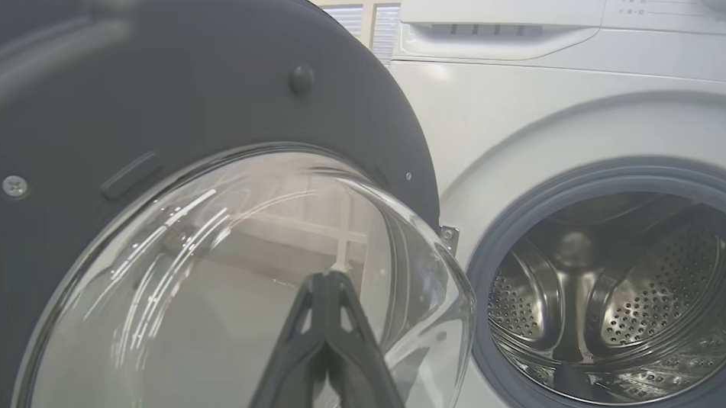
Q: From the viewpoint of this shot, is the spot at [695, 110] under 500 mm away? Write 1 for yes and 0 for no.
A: 1
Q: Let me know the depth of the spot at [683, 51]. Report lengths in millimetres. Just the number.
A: 327
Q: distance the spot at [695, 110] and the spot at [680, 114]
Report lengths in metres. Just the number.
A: 0.012
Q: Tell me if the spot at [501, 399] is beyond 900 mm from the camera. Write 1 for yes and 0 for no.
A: 0
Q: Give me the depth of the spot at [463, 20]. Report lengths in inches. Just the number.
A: 15.0
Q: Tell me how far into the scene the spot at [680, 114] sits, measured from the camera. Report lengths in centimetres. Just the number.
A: 34.2
